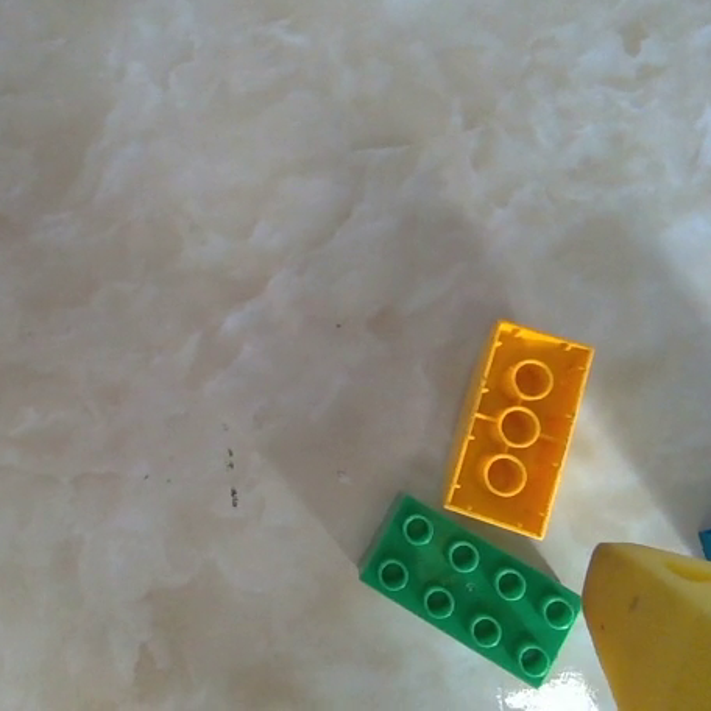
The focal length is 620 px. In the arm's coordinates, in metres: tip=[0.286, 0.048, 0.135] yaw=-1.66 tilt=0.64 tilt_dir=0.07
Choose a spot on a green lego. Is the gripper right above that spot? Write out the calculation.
Green lego: at (507, 610)
Spot straight below the gripper: (323, 505)
Gap right in the image ≈ 0.058 m
Gap up in the image ≈ -0.030 m
Image right, in the arm's axes = (cos(yaw), sin(yaw)) = (cos(-1.66), sin(-1.66)) = (-0.089, -0.996)
Image up, in the arm's axes = (-sin(yaw), cos(yaw)) = (0.996, -0.089)
Move = gap right · image right + gap up · image up = 0.058 · (-0.089, -0.996) + (-0.030) · (0.996, -0.089) = (-0.035, -0.055) m
Target = tip + move = (0.286, 0.048) + (-0.035, -0.055) = (0.251, -0.007) m
Length of the move = √((-0.035)² + (-0.055)²) = 0.065 m
Lined up (within 0.02 m)? 0.065 ≥ 0.02, so no
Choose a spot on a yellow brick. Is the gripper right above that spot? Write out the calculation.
Yellow brick: at (524, 398)
Spot straight below the gripper: (323, 505)
Gap right in the image ≈ 0.067 m
Gap up in the image ≈ 0.035 m
Image right, in the arm's axes = (cos(yaw), sin(yaw)) = (cos(-1.66), sin(-1.66)) = (-0.089, -0.996)
Image up, in the arm's axes = (-sin(yaw), cos(yaw)) = (0.996, -0.089)
Move = gap right · image right + gap up · image up = 0.067 · (-0.089, -0.996) + 0.035 · (0.996, -0.089) = (0.029, -0.070) m
Target = tip + move = (0.286, 0.048) + (0.029, -0.070) = (0.315, -0.022) m
Length of the move = √(0.029² + (-0.070)²) = 0.076 m
Lined up (within 0.02 m)? 0.076 ≥ 0.02, so no
